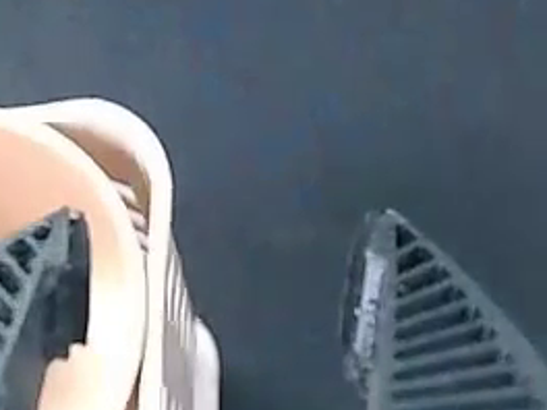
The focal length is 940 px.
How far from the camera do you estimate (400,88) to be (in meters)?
0.330

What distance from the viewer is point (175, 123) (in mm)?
329

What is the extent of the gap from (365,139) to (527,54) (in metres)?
0.063

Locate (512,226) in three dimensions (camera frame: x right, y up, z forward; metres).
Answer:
(0.075, -0.006, 0.315)

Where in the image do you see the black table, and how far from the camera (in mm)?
(533, 69), 331 mm

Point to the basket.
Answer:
(170, 361)

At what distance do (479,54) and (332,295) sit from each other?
0.098 metres

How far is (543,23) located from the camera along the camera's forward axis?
0.336m

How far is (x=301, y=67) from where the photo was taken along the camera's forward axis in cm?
33.4

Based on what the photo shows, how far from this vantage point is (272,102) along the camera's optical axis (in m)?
0.331

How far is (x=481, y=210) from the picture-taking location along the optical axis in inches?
12.48

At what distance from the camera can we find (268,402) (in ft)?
0.989

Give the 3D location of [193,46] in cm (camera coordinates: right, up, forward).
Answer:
(-2.8, 5.7, 33.8)

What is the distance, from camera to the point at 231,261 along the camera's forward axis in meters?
0.315
